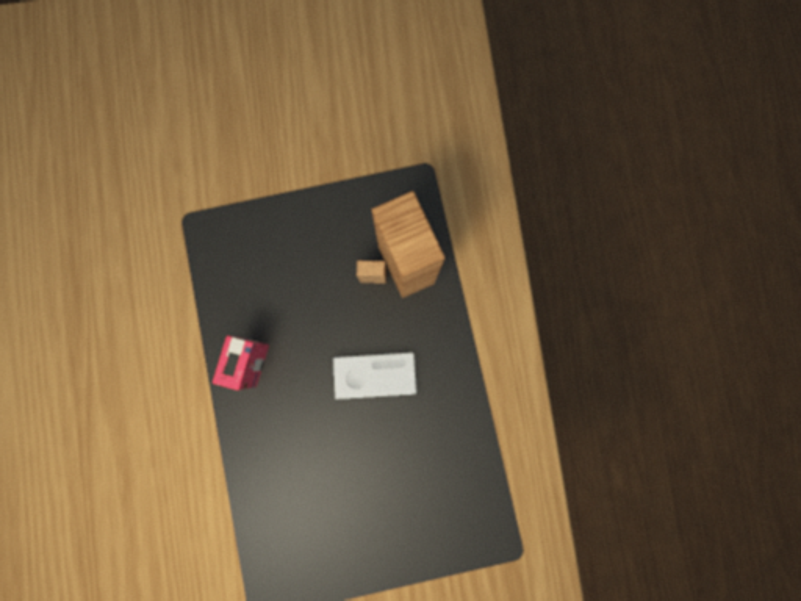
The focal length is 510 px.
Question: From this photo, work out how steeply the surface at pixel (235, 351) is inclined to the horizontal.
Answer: 0°

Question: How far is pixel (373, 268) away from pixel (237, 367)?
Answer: 194 mm

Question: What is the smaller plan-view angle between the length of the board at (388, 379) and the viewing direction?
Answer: 87°

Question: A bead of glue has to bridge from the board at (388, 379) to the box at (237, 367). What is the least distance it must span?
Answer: 86 mm

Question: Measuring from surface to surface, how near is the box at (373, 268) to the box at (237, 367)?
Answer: 143 mm

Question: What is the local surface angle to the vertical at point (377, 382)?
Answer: 90°

